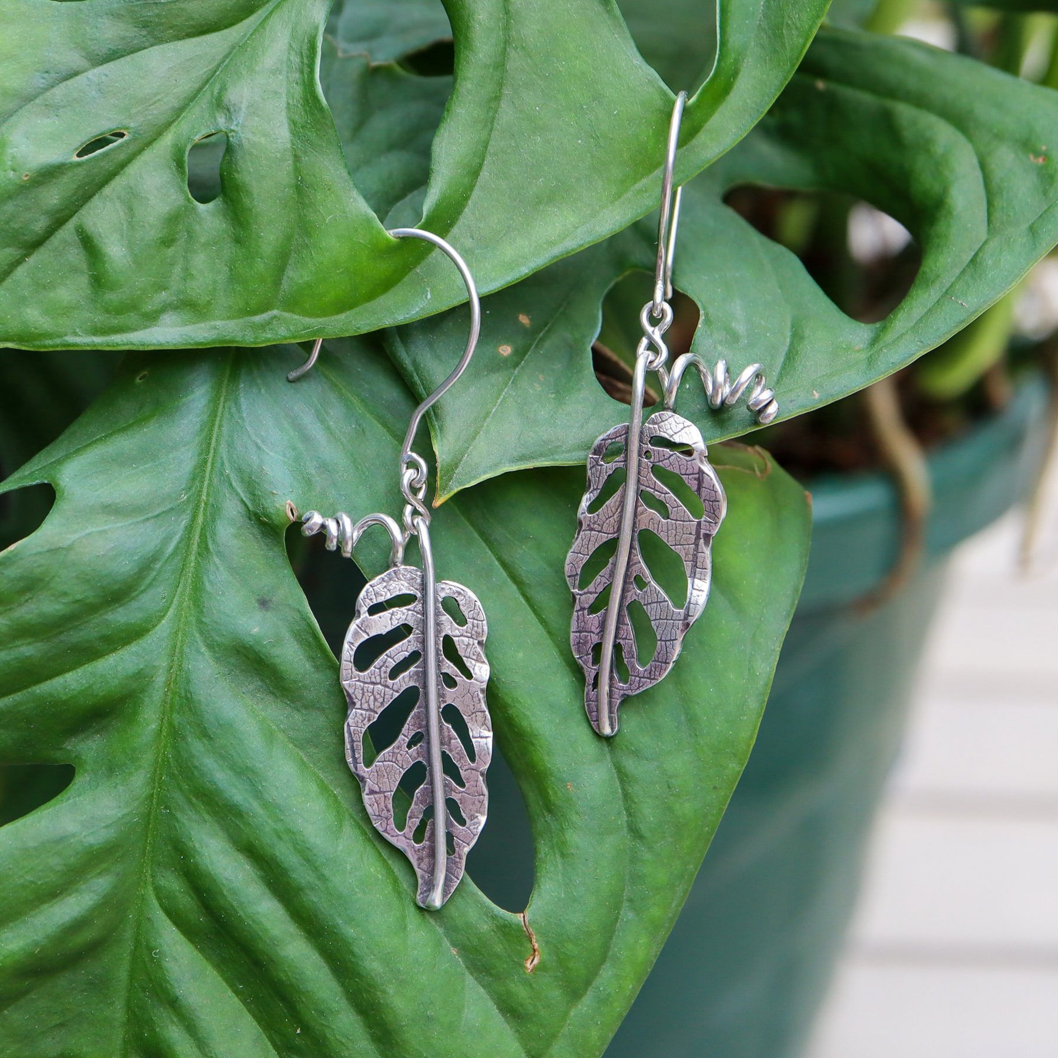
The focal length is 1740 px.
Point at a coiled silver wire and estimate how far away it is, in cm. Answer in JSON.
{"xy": [724, 386], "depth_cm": 13.5}
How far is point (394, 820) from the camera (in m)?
0.137
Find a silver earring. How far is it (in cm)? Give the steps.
Position in the image: (415, 672)
Opposite edges: (399, 233), (431, 910)
Apparent size = sqrt((431 - 399)**2 + (910 - 233)**2) = 678 px
True size ~ 5.4 cm
Depth = focal length * true size / apparent size = 1740 * 5.4 / 678 = 13.9 cm
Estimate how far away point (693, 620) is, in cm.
13.7
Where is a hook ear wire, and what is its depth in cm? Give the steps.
Position in the image: (472, 329)
Opposite edges: (423, 484), (449, 243)
Apparent size = sqrt((449 - 423)**2 + (484 - 243)**2) = 242 px
True size ~ 1.8 cm
Depth = focal length * true size / apparent size = 1740 * 1.8 / 242 = 12.9 cm
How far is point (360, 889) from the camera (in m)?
0.133
